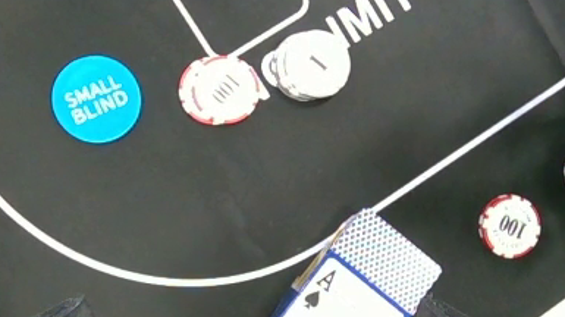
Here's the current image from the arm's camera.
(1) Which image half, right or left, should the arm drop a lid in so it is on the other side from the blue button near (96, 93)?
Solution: right
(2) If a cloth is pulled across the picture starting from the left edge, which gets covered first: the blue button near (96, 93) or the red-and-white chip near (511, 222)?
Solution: the blue button
